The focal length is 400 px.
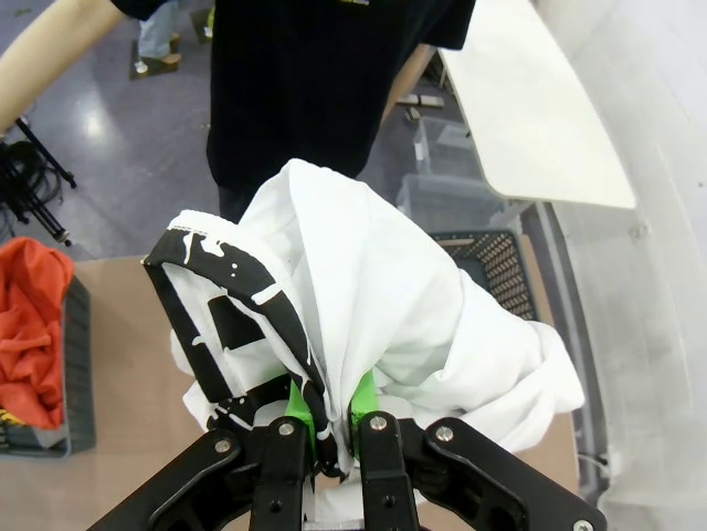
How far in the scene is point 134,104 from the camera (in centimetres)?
171.4

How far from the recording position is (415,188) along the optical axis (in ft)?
5.79

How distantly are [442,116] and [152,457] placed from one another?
6.970ft

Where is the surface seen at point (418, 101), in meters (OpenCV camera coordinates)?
(0.357, -0.967, 2.077)

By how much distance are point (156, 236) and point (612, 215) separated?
81.41 inches

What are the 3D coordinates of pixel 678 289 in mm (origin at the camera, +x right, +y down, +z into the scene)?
(1345, 56, 1277)

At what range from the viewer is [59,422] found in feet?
1.46

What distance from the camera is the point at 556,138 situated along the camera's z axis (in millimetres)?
1015

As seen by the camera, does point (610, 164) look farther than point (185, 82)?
No

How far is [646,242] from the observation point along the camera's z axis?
1444 mm

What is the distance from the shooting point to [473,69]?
3.391 feet

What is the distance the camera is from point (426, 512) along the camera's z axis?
0.61m

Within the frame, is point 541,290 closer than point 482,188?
Yes

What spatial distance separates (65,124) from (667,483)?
3383 mm

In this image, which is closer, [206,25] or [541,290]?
[541,290]

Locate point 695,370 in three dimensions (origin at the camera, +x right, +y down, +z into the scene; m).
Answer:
(1.385, 0.381, 1.170)

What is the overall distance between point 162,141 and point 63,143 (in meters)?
0.56

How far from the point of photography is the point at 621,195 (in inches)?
39.88

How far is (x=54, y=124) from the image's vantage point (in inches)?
62.26

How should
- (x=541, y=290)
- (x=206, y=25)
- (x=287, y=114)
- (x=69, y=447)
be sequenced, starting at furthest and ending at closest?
(x=206, y=25) > (x=541, y=290) > (x=287, y=114) > (x=69, y=447)

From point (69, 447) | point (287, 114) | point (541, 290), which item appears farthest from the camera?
point (541, 290)

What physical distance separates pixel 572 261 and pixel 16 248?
2.25 meters

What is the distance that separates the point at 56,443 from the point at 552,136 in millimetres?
1364
